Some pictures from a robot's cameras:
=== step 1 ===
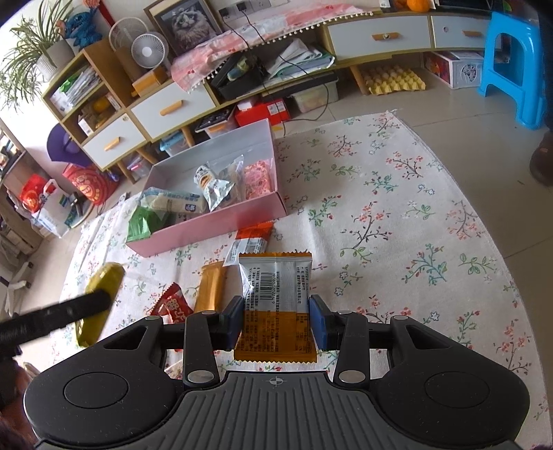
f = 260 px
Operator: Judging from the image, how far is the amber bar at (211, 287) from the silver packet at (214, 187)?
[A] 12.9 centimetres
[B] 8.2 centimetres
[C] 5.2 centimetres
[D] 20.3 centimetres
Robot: [A] 12.9 centimetres
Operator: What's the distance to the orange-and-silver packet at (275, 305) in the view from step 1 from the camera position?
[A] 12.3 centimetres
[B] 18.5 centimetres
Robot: [A] 12.3 centimetres
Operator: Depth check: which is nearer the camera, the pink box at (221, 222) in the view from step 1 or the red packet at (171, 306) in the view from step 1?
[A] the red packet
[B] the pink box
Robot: [A] the red packet
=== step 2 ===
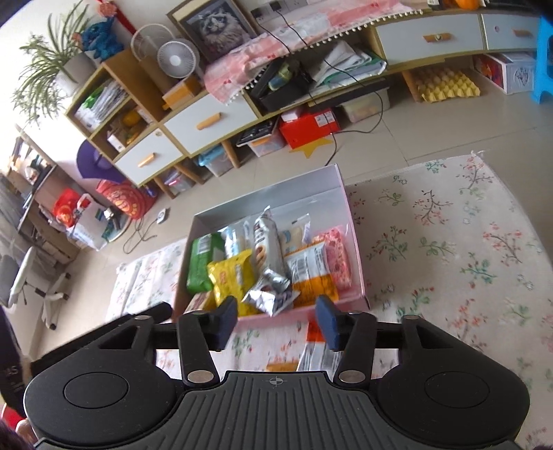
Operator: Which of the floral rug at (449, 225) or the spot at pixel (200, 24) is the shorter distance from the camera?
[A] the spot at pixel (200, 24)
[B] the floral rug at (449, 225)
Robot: [B] the floral rug at (449, 225)
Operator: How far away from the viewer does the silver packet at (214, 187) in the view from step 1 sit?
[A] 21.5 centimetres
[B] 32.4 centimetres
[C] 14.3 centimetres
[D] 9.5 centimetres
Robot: [B] 32.4 centimetres
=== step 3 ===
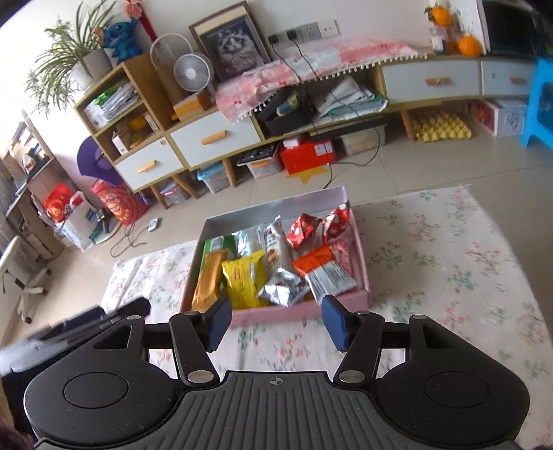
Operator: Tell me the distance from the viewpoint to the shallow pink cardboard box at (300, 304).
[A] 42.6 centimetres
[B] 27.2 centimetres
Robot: [B] 27.2 centimetres
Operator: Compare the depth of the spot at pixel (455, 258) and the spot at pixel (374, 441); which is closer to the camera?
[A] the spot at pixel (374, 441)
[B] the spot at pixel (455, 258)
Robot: [A] the spot at pixel (374, 441)
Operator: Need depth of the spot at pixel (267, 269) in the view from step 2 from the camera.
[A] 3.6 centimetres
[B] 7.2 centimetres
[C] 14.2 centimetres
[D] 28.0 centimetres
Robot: [D] 28.0 centimetres
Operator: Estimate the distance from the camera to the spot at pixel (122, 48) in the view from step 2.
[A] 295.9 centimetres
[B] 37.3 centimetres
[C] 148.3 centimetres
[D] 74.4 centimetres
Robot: [D] 74.4 centimetres
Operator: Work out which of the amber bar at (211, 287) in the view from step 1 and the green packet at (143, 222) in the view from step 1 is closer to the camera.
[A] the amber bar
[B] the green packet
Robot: [A] the amber bar
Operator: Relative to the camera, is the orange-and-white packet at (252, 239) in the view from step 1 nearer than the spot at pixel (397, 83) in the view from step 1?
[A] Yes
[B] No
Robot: [A] Yes
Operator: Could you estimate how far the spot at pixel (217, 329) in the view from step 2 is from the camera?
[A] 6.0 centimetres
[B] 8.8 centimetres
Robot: [B] 8.8 centimetres
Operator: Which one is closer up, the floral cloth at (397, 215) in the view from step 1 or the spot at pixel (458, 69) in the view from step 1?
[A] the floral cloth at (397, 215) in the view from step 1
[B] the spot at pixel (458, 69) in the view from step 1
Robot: [A] the floral cloth at (397, 215) in the view from step 1
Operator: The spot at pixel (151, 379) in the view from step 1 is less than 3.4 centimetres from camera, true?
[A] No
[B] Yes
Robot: [A] No
